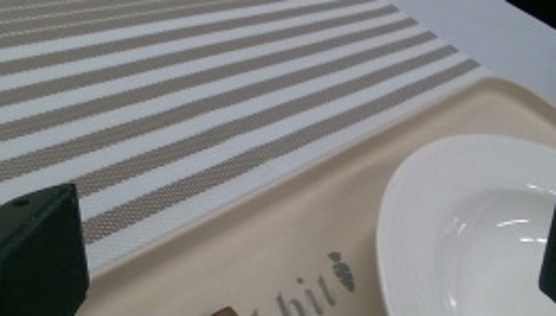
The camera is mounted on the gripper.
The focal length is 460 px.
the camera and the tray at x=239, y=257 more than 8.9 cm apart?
Yes
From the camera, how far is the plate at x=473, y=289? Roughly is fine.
22 cm or so.
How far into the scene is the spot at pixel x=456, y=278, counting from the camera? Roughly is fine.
It's about 22 cm away.
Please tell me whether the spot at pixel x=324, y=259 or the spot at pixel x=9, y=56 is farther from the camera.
the spot at pixel x=9, y=56
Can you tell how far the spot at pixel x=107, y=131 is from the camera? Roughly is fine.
Roughly 23 cm from the viewpoint.
